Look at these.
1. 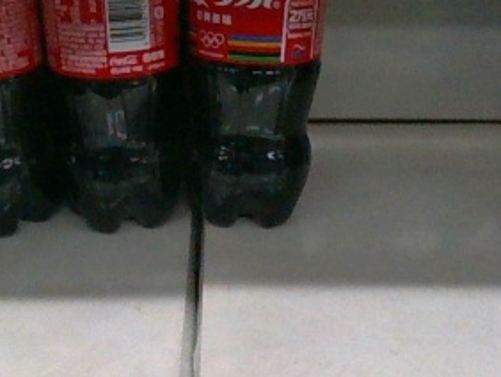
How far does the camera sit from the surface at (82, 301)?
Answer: 0.376m
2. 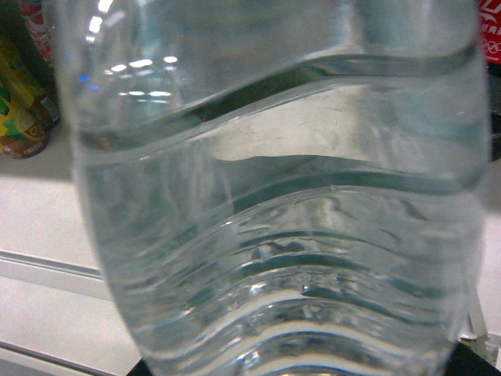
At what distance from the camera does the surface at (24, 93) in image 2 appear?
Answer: 0.419m
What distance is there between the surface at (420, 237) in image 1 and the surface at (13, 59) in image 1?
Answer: 0.258m
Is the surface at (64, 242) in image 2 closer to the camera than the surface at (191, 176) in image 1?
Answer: yes
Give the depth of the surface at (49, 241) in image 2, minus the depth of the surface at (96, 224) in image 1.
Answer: -0.089m
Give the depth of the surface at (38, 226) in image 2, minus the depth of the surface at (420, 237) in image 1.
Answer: -0.071m
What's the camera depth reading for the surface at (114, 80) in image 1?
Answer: 0.394m
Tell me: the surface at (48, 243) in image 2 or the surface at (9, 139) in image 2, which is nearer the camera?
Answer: the surface at (48, 243) in image 2
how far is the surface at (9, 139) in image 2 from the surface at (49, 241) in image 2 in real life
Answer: 0.175m
